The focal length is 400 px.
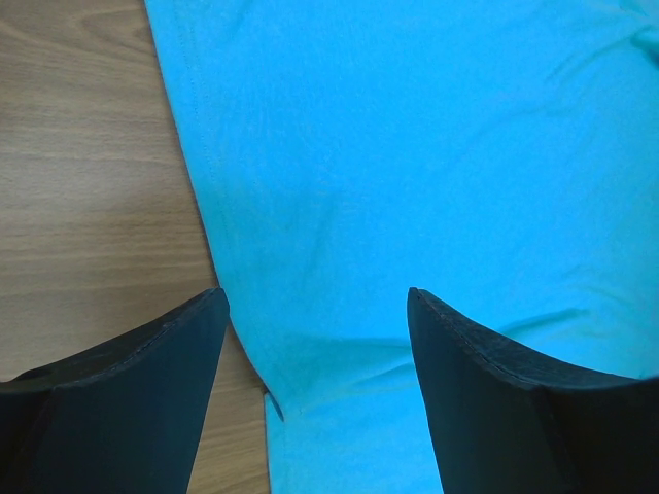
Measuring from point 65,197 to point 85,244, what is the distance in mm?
25

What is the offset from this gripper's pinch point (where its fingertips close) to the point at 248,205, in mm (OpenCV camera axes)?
(-44, -44, 89)

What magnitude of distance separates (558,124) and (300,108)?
23.2cm

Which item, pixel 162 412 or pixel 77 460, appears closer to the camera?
pixel 77 460

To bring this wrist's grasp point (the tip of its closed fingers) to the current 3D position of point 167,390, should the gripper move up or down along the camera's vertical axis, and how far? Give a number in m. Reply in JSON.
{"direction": "down", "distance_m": 0.018}

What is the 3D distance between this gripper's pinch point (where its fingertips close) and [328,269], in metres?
0.115

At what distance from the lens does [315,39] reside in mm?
243

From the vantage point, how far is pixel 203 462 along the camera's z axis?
24.4cm

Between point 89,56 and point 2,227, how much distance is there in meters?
0.094

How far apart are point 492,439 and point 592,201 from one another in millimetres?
369

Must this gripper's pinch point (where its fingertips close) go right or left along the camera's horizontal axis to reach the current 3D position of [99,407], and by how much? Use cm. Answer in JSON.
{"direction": "left", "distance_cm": 3.6}

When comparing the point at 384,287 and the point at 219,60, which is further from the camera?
the point at 384,287

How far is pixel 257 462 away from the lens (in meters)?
0.259

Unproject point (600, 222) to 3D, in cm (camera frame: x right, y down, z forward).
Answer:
(25.3, -2.8, 37.6)

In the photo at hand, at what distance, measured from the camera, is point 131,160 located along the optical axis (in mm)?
210

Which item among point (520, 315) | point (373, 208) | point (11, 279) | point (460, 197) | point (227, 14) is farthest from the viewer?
point (520, 315)

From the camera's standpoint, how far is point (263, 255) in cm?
24.5

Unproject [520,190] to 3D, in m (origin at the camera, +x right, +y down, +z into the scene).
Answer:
(0.154, -0.051, 0.327)

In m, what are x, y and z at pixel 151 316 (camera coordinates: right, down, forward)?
(-0.101, 0.035, 0.223)

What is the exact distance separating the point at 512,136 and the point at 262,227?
0.214m

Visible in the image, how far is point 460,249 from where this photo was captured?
309 millimetres

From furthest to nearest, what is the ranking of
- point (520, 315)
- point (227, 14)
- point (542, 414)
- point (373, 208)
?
point (520, 315), point (373, 208), point (227, 14), point (542, 414)

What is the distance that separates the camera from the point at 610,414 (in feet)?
0.155

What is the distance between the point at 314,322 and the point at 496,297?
0.527ft

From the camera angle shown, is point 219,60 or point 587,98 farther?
point 587,98

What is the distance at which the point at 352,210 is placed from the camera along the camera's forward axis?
26.6 centimetres

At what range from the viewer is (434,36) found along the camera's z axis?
0.912 feet
